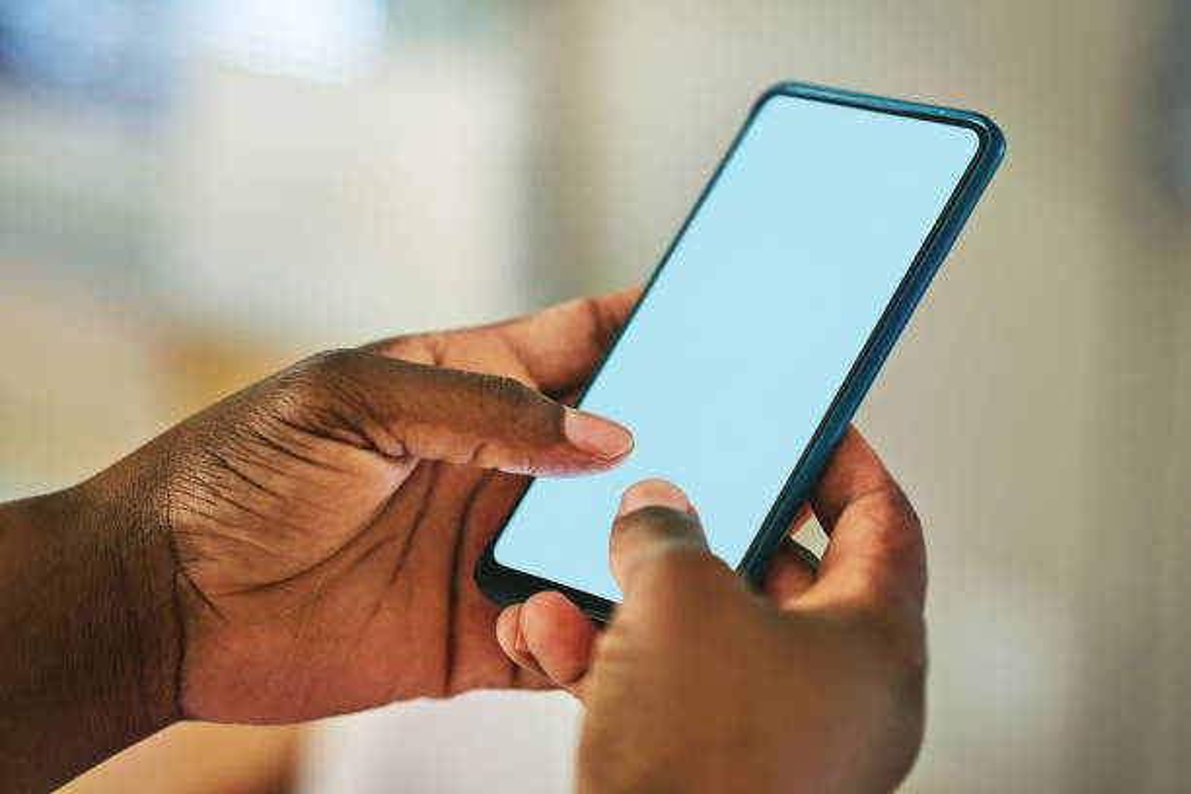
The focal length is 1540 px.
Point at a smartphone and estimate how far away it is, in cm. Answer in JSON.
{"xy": [759, 329], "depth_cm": 35.6}
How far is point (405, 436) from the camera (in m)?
0.340
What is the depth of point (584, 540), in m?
0.352
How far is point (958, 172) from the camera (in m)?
0.339
